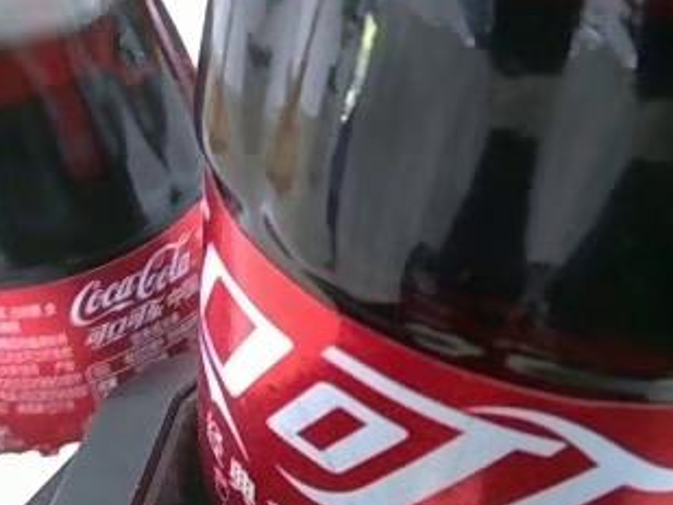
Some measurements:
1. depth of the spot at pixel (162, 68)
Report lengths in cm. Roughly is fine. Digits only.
11
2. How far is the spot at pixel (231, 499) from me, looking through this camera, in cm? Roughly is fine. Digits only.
6
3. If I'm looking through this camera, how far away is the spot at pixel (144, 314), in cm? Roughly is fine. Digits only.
11
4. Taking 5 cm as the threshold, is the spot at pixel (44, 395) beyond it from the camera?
yep
